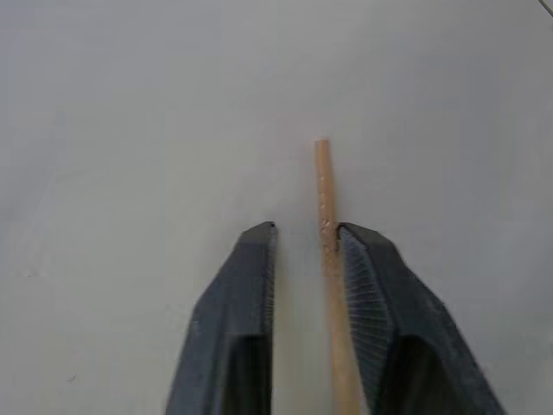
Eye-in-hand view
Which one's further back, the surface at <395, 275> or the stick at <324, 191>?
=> The farther one is the stick at <324, 191>.
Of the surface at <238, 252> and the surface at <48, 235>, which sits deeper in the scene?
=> Probably the surface at <48, 235>.
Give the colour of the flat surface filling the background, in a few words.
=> Pale grey
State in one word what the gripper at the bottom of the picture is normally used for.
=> Gripping
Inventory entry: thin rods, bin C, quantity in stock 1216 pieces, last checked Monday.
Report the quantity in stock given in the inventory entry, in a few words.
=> 1216 pieces
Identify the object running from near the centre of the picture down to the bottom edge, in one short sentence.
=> It is a thin, light-brown stick.
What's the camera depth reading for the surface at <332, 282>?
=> It's 10.4 cm away.
